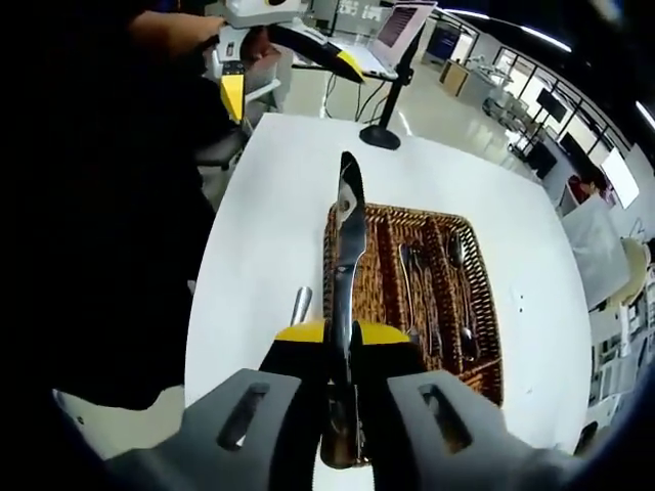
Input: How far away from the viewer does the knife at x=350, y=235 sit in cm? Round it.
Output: 13 centimetres
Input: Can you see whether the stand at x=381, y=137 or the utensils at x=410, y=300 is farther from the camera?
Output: the stand
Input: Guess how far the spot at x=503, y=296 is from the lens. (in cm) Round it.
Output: 33 centimetres
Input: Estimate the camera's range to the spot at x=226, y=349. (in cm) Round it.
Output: 21 centimetres
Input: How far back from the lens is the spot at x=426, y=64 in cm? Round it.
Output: 454 centimetres
